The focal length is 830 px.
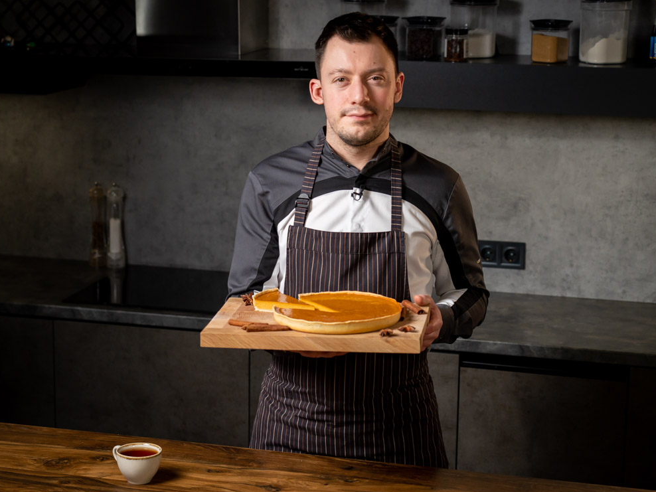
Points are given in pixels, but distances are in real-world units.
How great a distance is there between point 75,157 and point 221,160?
0.63 metres

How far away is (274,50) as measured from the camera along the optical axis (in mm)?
3066

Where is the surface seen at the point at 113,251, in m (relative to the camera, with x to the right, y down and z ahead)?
(-0.87, 0.02, 3.37)

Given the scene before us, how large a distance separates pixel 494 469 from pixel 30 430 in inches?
61.9

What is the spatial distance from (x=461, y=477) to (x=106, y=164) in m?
2.26

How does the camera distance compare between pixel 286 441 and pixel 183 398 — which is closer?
pixel 286 441

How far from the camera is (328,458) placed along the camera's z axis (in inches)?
65.0

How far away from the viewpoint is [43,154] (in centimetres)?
342

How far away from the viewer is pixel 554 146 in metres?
3.00

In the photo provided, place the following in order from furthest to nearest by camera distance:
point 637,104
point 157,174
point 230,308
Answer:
1. point 157,174
2. point 637,104
3. point 230,308

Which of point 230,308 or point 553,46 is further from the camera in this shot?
point 553,46

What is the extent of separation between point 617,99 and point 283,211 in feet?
4.28

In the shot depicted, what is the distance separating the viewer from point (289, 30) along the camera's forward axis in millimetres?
3104

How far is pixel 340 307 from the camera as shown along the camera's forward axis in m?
1.59

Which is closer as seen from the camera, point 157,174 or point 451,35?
point 451,35

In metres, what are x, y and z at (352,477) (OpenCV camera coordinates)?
(0.05, 0.44, 1.57)

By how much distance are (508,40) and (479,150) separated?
40 centimetres

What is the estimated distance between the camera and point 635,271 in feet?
9.95

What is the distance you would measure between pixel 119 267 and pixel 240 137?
0.74 meters

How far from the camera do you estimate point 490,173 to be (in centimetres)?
307

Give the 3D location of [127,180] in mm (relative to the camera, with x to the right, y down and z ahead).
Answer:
(-818, -265, 3369)

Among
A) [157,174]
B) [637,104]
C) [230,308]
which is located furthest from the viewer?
[157,174]

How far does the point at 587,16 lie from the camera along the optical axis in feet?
8.96
